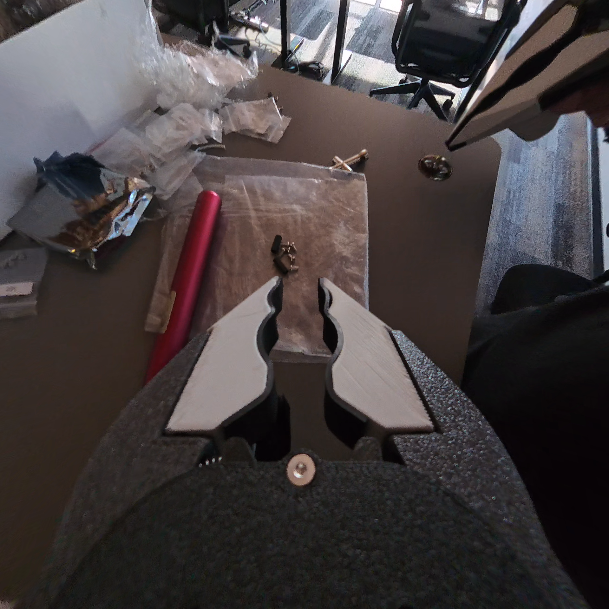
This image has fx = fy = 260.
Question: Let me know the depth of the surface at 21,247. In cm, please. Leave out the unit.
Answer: 20.8

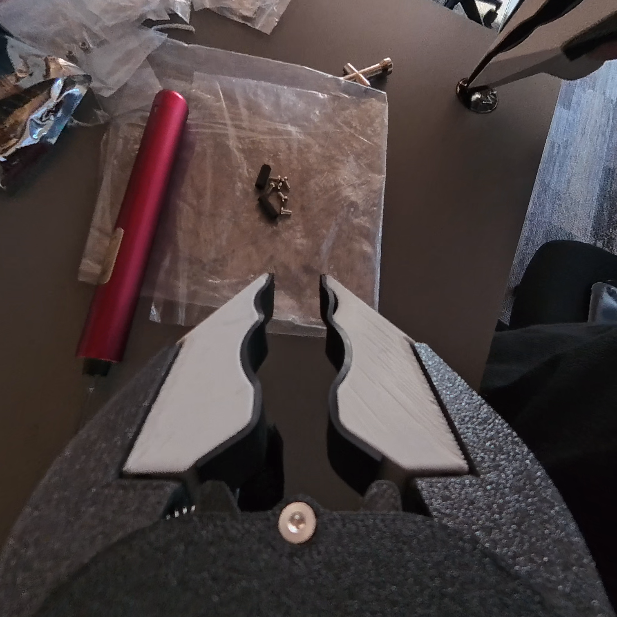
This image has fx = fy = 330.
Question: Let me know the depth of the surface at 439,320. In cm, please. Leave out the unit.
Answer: 20.3

